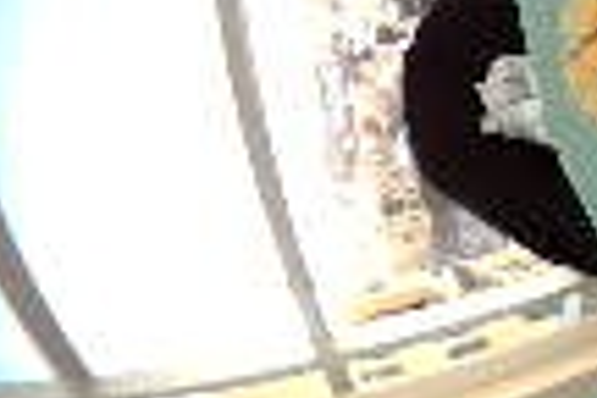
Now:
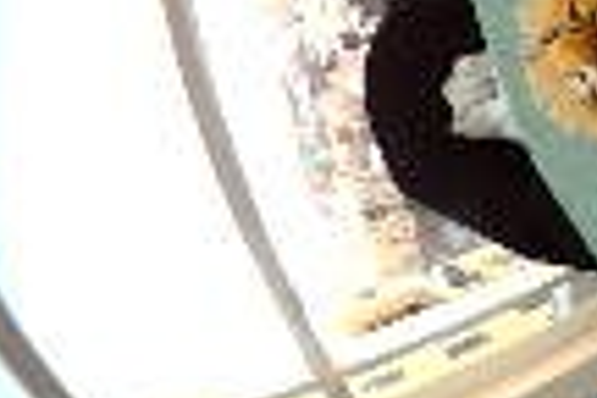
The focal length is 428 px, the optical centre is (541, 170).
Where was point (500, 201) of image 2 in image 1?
[521, 202]
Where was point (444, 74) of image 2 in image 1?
[481, 73]
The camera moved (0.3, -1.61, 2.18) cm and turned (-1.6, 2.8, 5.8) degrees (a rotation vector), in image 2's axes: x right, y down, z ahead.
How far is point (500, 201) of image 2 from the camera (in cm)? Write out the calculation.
Match in image 1: (521, 202)
Lens distortion: small
Without the rotation = (521, 202) rotated by (1.6, -2.8, -5.8) degrees = (503, 193)
Disparity in y = 193 - 201 = -8 px, too small to triangulate
Depth ≈ 76.6 cm
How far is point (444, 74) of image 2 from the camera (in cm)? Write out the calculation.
Match in image 1: (481, 73)
Lens distortion: small
Without the rotation = (481, 73) rotated by (1.6, -2.8, -5.8) degrees = (449, 67)
Disparity in y = 67 - 74 = -7 px, too small to triangulate
Depth ≈ 76.3 cm
